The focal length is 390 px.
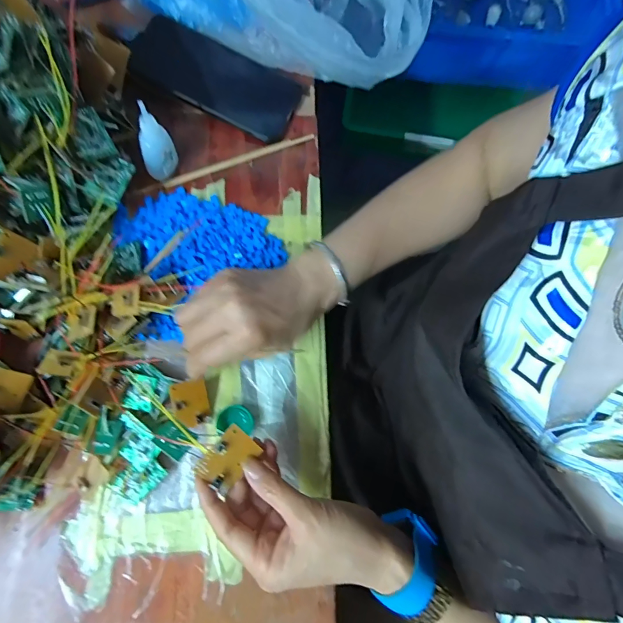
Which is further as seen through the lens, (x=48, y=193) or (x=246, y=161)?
(x=246, y=161)

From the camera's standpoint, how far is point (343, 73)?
408mm

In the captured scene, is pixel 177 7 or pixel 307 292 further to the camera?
pixel 177 7

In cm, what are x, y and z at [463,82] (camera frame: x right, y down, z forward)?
(31.3, -48.2, 89.1)

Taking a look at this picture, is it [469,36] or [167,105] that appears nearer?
[167,105]

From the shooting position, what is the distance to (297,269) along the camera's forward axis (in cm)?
32.8

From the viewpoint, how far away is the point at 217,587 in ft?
1.028

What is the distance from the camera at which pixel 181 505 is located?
324mm

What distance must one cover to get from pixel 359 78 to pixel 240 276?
10.21 inches

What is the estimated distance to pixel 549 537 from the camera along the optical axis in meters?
0.199

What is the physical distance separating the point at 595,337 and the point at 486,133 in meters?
0.219

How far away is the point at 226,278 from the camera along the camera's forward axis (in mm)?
299

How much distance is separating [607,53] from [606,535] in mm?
235

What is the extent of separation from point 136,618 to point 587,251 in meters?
0.409

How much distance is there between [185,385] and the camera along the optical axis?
0.328 m

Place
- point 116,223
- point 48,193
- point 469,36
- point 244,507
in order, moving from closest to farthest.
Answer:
point 244,507 → point 48,193 → point 116,223 → point 469,36

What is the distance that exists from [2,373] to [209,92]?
0.387m

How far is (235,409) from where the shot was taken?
345 millimetres

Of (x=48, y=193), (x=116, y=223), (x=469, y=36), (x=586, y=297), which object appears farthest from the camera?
(x=469, y=36)

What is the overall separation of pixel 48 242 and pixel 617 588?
1.394 feet

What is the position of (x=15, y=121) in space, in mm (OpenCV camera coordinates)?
(-234, -149, 298)

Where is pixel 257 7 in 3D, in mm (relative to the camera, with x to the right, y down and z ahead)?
(-50, -268, 360)

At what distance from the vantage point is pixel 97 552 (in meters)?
0.309
